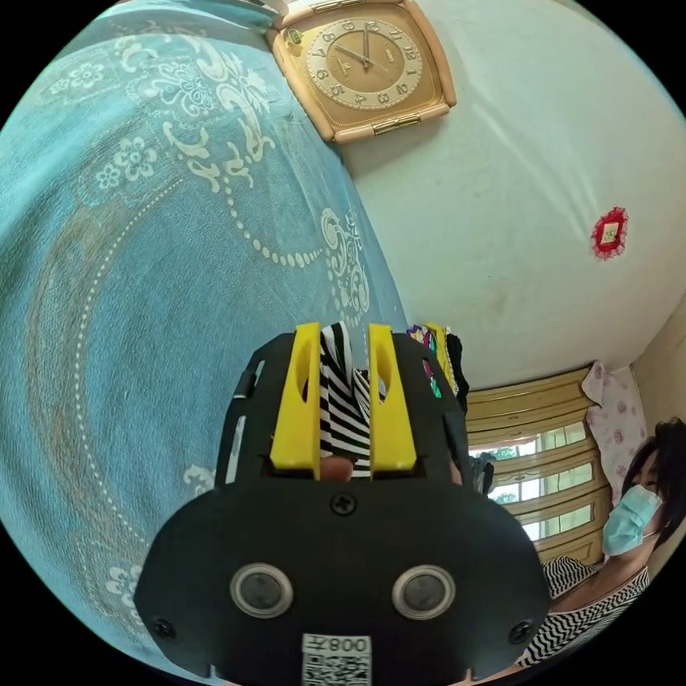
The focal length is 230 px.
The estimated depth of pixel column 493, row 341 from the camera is one hundred forty-one centimetres.
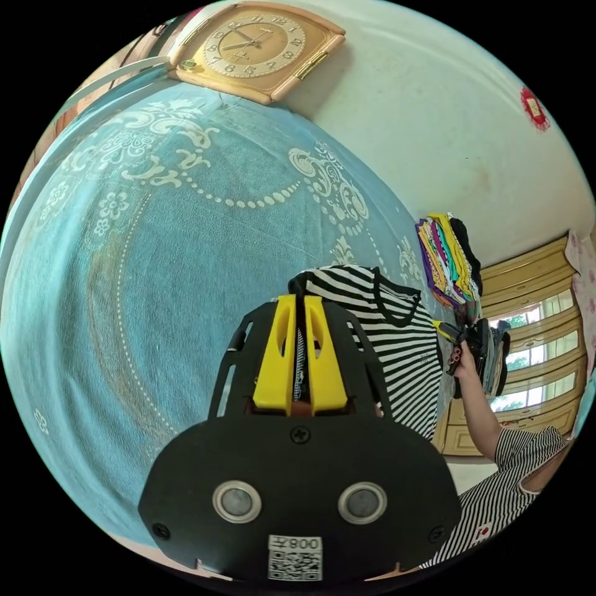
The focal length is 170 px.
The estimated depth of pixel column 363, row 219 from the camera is forty-three centimetres.
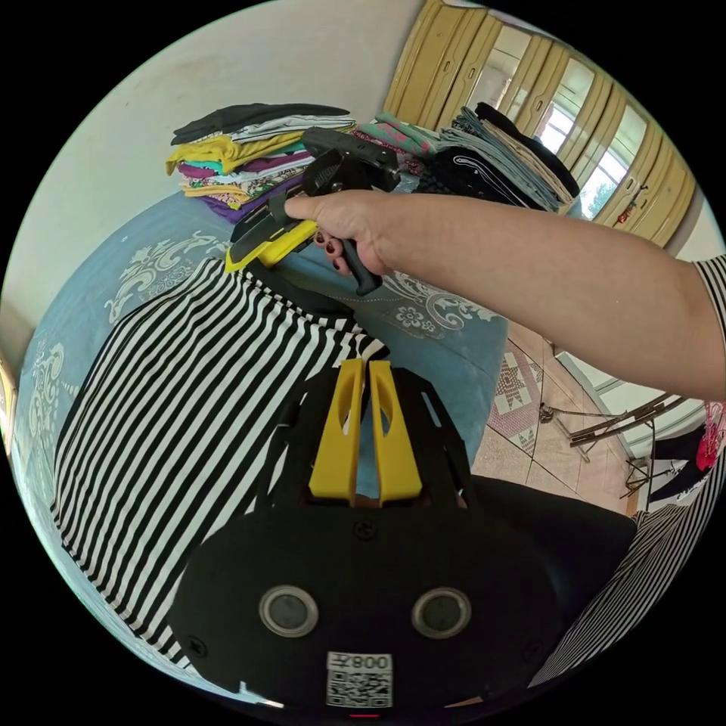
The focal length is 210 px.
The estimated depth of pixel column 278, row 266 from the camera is thirty-five centimetres.
